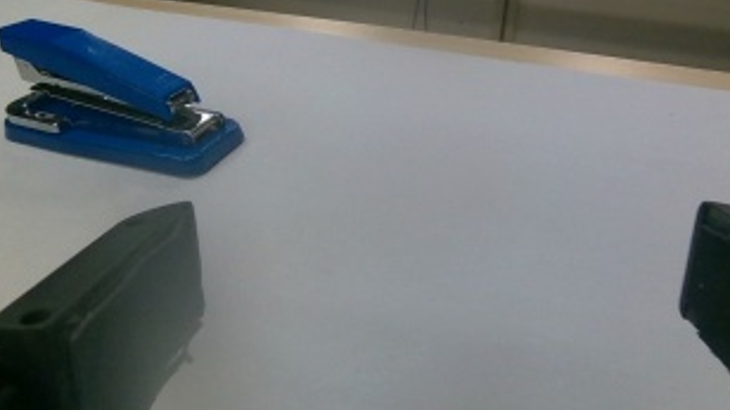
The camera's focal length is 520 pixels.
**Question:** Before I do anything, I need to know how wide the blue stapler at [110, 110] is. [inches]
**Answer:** Maybe 2.3 inches.

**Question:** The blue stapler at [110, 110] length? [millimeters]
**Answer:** Probably 120 millimeters.

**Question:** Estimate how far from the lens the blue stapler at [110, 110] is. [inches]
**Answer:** Looks like 10.7 inches.

